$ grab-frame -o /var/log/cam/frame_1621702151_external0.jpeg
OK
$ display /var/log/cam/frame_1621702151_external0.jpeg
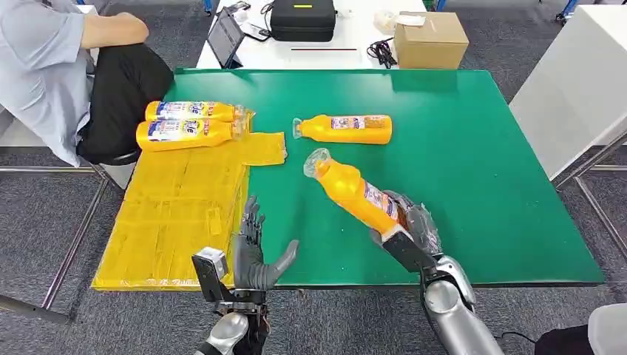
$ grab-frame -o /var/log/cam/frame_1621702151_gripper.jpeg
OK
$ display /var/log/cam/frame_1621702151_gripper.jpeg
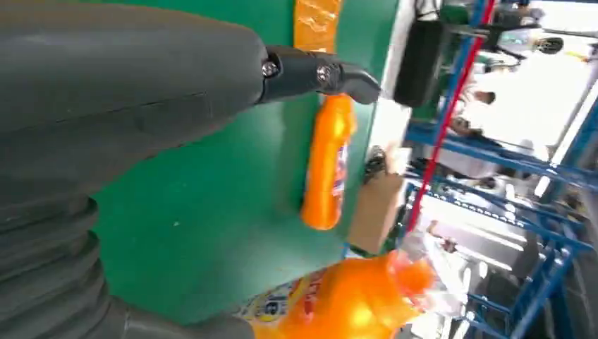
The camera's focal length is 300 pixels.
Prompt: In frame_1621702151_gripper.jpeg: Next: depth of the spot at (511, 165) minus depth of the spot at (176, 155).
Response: Along the optical axis, the spot at (511, 165) is offset behind the spot at (176, 155) by 181.2 centimeters.

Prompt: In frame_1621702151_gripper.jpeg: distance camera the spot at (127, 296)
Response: The camera is separated from the spot at (127, 296) by 32.2 centimeters.

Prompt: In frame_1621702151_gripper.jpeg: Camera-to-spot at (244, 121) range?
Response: The spot at (244, 121) appears at a camera distance of 39.4 centimeters.

